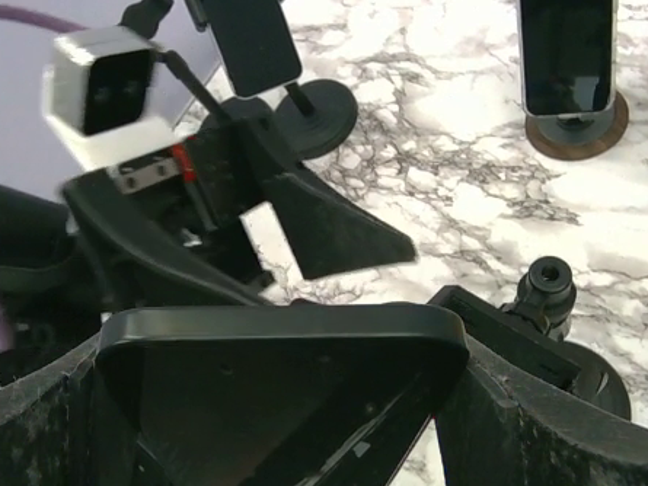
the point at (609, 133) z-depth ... 55.1 cm.
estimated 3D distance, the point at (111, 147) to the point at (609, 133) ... 47.0 cm.
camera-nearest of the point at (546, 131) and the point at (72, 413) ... The point at (72, 413).
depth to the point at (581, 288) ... 50.4 cm.
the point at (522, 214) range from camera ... 55.6 cm.
